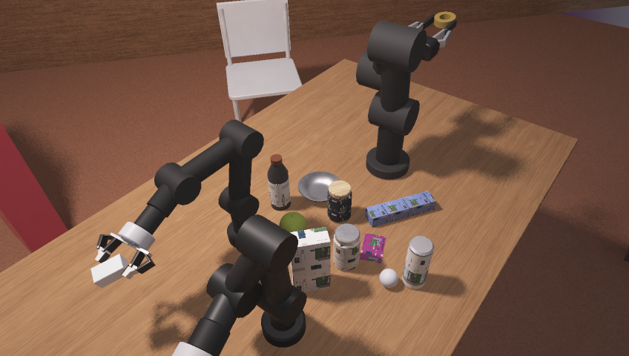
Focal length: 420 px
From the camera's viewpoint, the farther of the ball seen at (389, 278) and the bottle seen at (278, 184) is the bottle.
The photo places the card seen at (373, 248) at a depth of one hundred seven centimetres.
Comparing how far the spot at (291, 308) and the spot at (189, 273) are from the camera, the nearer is the spot at (291, 308).
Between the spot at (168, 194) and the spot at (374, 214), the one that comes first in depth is the spot at (168, 194).
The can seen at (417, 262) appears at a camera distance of ninety-one centimetres.
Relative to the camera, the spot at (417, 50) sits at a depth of ninety-nine centimetres.
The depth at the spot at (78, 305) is ninety-six centimetres.
